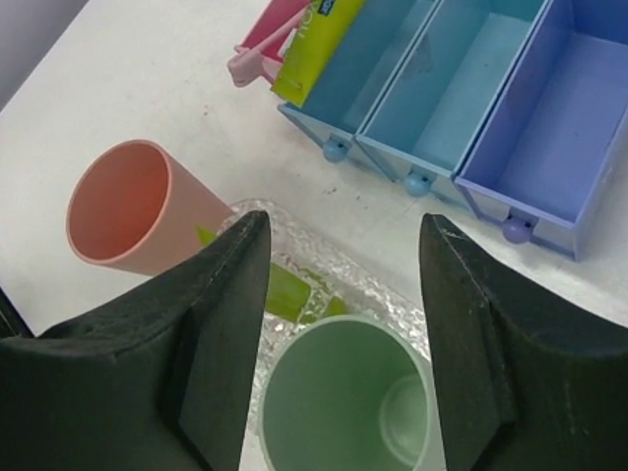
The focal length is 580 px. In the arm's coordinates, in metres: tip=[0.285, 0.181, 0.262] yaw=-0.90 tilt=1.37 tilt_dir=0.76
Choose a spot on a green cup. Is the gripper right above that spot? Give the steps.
Green cup: at (348, 407)
Where the gripper would land: (510, 361)
Offset right in the picture ≈ -0.089 m
Offset up in the picture ≈ -0.028 m
Picture right, in the arm's axes = (cos(yaw), sin(yaw)) = (cos(-0.90), sin(-0.90)) = (0.622, -0.783)
Picture up, in the arm's axes = (-sin(yaw), cos(yaw)) = (0.783, 0.622)
Move = offset right · picture right + offset up · picture up = -0.089 · (0.622, -0.783) + (-0.028) · (0.783, 0.622) = (-0.077, 0.052) m
Target = tip + move = (0.285, 0.181) + (-0.077, 0.052) = (0.208, 0.233) m
Length of the move = √((-0.077)² + 0.052²) = 0.093 m
Lined up (within 0.02 m)? 0.093 ≥ 0.02, so no
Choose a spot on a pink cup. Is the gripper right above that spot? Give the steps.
Pink cup: at (139, 207)
Where the gripper would land: (510, 361)
Offset right in the picture ≈ -0.250 m
Offset up in the picture ≈ 0.113 m
Picture right, in the arm's axes = (cos(yaw), sin(yaw)) = (cos(-0.90), sin(-0.90)) = (0.622, -0.783)
Picture up, in the arm's axes = (-sin(yaw), cos(yaw)) = (0.783, 0.622)
Move = offset right · picture right + offset up · picture up = -0.250 · (0.622, -0.783) + 0.113 · (0.783, 0.622) = (-0.067, 0.266) m
Target = tip + move = (0.285, 0.181) + (-0.067, 0.266) = (0.218, 0.447) m
Length of the move = √((-0.067)² + 0.266²) = 0.274 m
Lined up (within 0.02 m)? 0.274 ≥ 0.02, so no
